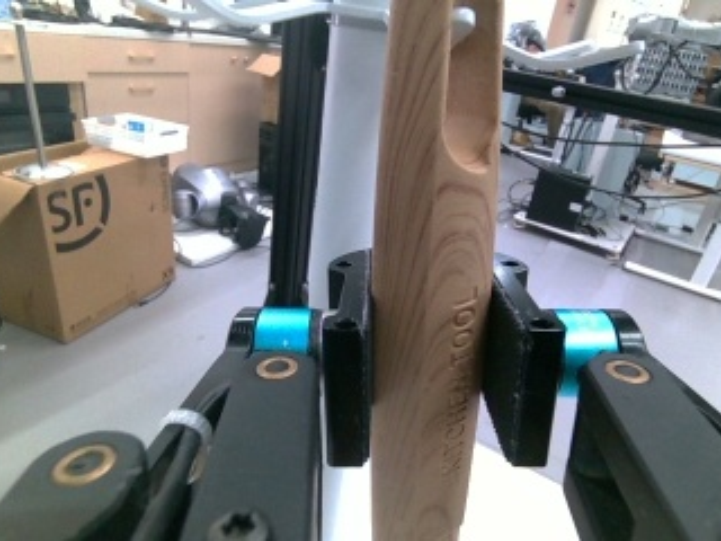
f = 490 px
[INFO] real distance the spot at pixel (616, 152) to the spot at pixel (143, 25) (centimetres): 273
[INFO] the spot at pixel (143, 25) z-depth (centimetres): 247
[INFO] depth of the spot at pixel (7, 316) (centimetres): 163
